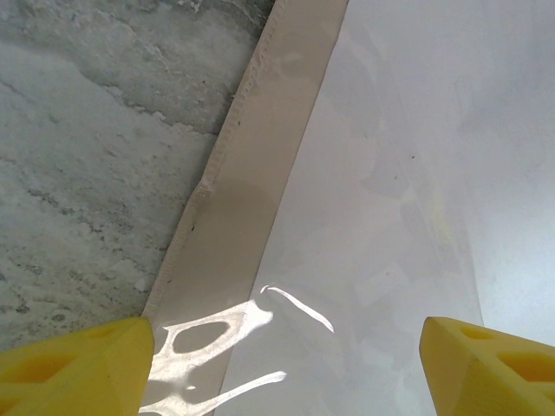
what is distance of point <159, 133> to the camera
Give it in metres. Approximately 0.088 m
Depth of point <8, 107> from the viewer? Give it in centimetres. Approximately 7.3 cm
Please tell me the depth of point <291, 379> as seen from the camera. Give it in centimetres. Approximately 12.9 cm
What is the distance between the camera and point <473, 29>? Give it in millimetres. Approximately 130 mm
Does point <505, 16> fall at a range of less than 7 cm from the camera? No
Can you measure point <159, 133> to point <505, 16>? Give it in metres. Approximately 0.144 m
